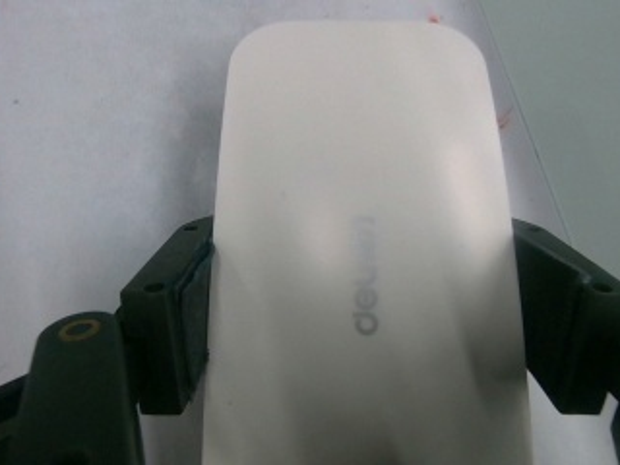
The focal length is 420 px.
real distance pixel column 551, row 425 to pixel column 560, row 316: 72 millimetres
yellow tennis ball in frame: nope
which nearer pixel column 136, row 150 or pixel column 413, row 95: pixel column 413, row 95
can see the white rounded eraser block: yep
